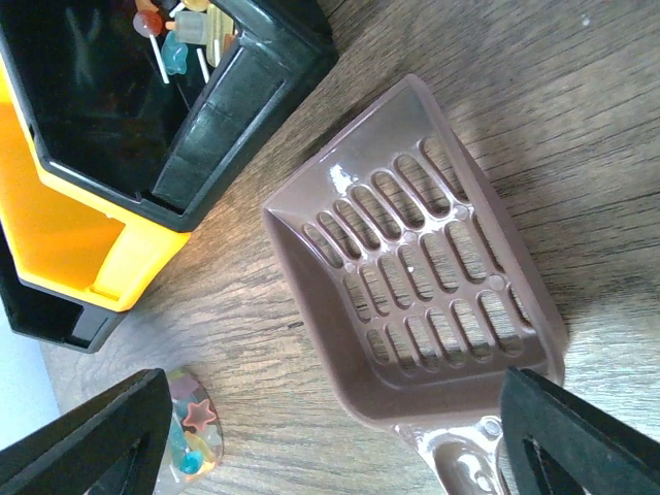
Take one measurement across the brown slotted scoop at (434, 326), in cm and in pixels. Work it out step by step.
Physical size ≈ 10.9 cm
Edges: (339, 135), (497, 453)
Size in the image = √((497 - 339)² + (453 - 135)²) = 355 px
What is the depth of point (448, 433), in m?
0.125
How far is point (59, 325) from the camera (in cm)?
34.8
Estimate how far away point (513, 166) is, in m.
0.118
